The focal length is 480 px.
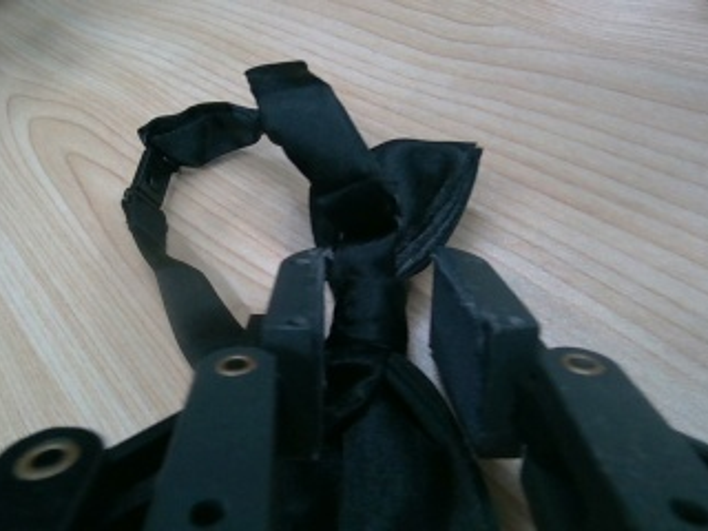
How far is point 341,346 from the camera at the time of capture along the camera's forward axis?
89 mm

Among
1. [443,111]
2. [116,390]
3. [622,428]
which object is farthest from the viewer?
[443,111]

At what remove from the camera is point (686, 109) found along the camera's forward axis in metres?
0.129

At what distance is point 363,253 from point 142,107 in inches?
5.41

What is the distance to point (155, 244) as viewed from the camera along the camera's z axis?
141 mm

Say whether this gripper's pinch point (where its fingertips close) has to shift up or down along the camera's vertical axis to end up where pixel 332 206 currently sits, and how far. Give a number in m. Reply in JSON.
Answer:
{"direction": "up", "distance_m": 0.018}

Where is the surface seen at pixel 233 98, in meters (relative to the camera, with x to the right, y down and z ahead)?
(-0.045, -0.062, 0.176)

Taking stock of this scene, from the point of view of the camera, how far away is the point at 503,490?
7.9 cm

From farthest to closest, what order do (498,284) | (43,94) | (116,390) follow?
(43,94), (116,390), (498,284)

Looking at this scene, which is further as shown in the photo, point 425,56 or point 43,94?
point 43,94

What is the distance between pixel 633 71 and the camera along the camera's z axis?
0.140 m

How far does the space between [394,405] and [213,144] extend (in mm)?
112

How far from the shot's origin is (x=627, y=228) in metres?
0.115

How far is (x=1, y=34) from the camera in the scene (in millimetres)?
255

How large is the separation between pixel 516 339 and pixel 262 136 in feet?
0.389

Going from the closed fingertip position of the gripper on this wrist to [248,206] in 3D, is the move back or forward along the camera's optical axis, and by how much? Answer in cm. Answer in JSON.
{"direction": "forward", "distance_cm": 3.3}

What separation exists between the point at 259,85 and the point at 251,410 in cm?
6.3

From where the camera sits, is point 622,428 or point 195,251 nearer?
point 622,428

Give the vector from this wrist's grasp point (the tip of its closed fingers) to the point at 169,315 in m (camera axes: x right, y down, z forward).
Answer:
(-0.053, 0.006, 0.009)

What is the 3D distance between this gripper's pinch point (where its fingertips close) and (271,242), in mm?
40

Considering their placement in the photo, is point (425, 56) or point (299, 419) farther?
point (425, 56)

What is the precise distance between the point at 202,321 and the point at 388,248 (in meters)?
0.042

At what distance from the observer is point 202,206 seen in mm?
150

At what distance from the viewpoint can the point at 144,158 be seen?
15.6 centimetres

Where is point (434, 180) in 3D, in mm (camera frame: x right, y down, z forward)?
(17, -18, 102)

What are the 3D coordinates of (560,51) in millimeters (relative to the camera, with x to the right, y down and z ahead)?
(65, -67, 151)
